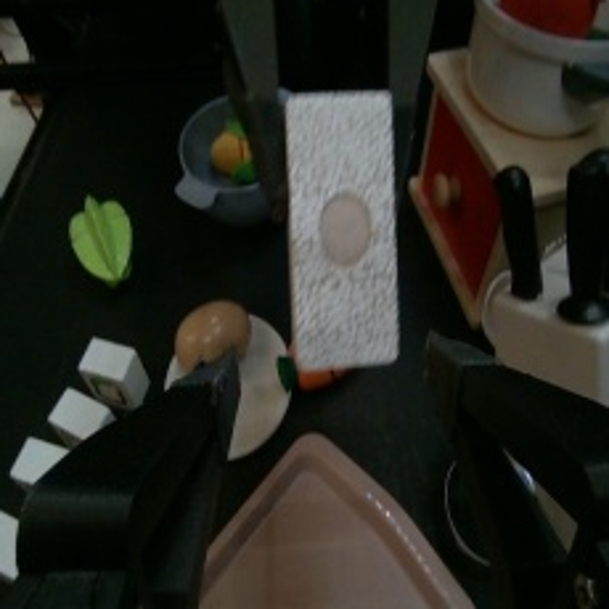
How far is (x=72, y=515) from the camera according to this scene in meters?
0.071

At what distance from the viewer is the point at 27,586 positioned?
2.76 inches

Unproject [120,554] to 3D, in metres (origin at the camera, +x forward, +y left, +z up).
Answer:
(0.070, 0.031, -0.032)

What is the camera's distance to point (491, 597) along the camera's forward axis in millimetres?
366

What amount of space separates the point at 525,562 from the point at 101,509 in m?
0.095

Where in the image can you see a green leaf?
[99,234]

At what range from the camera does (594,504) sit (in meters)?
0.069

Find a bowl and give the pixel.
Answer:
[239,205]

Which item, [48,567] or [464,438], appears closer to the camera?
[48,567]

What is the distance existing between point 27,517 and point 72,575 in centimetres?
1.1

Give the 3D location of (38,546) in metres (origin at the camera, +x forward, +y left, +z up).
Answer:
(0.070, 0.045, -0.031)

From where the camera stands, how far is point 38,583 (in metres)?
0.070

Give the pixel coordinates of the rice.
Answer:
(342, 218)

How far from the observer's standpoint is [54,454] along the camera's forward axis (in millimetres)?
353

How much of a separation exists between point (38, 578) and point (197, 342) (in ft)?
1.200

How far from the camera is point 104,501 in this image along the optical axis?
7.2cm

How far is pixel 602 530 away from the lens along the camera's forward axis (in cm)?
6.9

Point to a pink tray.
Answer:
(332, 544)

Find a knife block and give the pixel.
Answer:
[549, 226]
